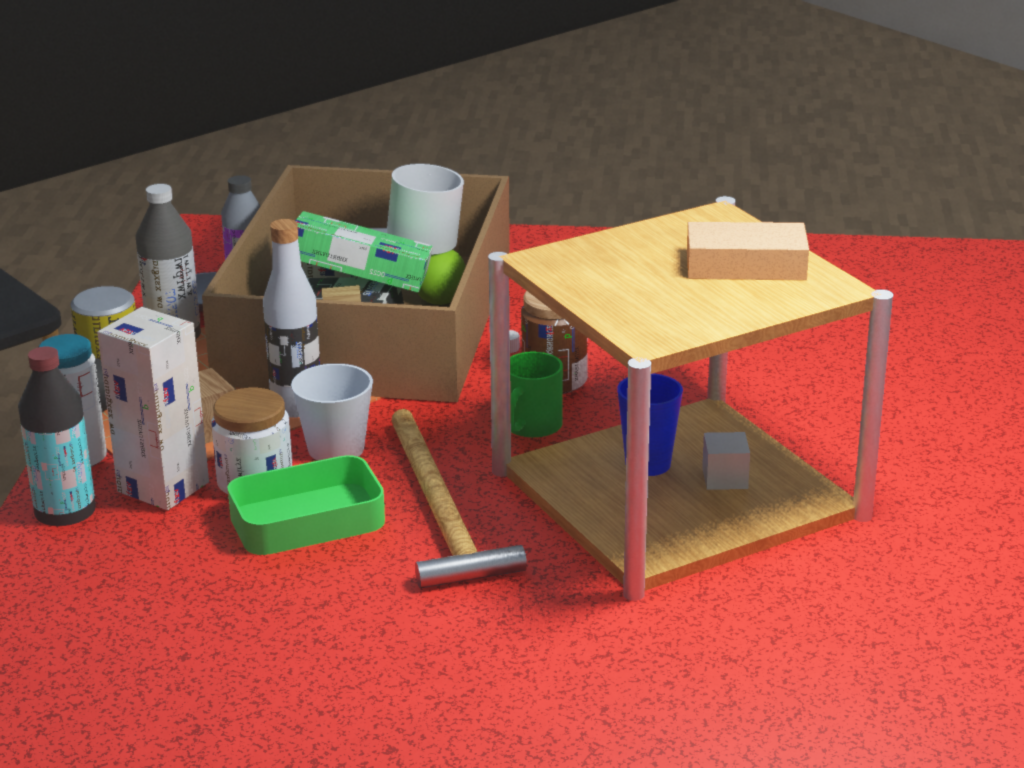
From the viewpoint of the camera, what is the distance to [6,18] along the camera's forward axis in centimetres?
479.8

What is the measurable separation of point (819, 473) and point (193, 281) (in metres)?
0.81

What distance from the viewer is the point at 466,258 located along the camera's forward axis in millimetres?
2631

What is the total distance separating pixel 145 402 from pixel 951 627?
84.9 centimetres

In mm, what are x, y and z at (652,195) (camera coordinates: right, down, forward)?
(353, -474, 4905)

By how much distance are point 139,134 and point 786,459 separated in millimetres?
3369

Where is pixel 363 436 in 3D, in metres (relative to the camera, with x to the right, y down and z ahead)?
(-0.166, 0.059, 2.183)

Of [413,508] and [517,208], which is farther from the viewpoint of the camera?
[517,208]

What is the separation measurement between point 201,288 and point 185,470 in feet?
1.67

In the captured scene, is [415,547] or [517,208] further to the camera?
[517,208]

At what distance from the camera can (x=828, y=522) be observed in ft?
6.72

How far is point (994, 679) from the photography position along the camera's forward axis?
1.82 m

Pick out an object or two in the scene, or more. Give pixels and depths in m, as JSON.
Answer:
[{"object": "box", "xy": [362, 251], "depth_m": 2.358}, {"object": "tray", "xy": [306, 504], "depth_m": 2.097}]

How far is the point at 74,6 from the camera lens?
4.91 metres

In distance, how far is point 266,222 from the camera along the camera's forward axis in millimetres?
2502

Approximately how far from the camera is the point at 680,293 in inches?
76.78

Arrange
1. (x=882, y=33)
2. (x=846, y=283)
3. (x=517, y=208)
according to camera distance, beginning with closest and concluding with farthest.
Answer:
(x=846, y=283) < (x=517, y=208) < (x=882, y=33)

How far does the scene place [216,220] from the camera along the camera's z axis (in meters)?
2.77
